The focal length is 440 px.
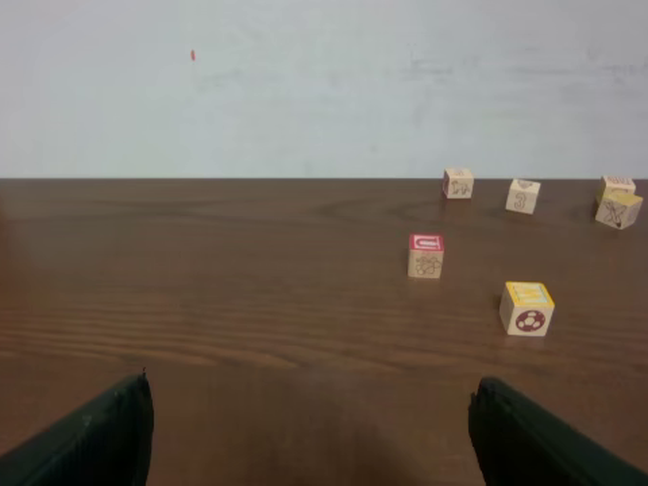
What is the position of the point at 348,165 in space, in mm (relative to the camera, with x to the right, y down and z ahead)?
(33, -105, 598)

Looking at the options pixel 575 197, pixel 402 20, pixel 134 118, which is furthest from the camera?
pixel 134 118

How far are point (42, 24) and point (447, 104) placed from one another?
1.658 ft

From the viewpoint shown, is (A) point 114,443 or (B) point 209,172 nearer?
(A) point 114,443

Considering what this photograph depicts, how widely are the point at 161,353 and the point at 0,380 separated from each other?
0.11 metres

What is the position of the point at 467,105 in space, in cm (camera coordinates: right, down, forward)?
(17.9, -17.1, 54.9)

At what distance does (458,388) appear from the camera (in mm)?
296

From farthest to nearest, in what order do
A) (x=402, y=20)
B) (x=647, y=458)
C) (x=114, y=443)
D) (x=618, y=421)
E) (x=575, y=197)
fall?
(x=575, y=197) > (x=402, y=20) > (x=618, y=421) > (x=647, y=458) > (x=114, y=443)

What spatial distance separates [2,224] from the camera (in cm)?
51.2

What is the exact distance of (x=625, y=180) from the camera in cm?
49.5

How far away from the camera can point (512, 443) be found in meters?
0.08

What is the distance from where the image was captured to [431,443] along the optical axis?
0.860 feet

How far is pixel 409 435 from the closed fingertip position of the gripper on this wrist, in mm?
199

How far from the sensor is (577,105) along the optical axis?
54.3cm

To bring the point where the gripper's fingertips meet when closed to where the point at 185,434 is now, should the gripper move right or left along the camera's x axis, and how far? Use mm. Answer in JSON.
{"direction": "left", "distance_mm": 83}

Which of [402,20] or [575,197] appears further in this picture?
[575,197]

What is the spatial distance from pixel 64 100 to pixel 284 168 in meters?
0.30

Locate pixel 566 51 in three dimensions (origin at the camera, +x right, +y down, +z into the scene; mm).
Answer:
(281, -222, 512)

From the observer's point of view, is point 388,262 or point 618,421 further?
point 388,262

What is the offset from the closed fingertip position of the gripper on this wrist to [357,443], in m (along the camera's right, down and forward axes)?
(0.023, 0.086, 0.168)

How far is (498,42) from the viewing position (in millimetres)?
510

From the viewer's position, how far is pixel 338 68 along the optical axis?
0.53 m

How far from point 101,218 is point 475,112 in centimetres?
47.8

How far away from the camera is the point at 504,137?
56.8cm

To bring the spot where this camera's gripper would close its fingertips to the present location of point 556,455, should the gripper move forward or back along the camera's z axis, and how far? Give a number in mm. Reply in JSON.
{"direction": "back", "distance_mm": 30}

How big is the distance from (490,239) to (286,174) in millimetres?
286

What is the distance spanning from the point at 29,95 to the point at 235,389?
1.695 ft
